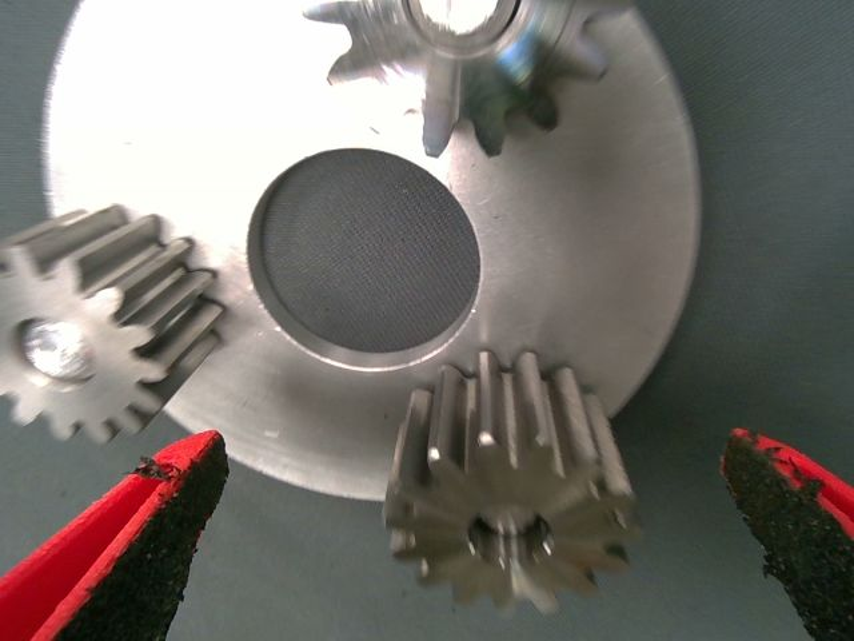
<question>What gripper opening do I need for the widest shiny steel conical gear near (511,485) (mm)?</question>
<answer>In reality, the widest shiny steel conical gear near (511,485) is 47 mm wide.</answer>
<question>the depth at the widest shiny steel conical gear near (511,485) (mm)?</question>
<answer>From the look of it, the widest shiny steel conical gear near (511,485) is 95 mm from the camera.</answer>
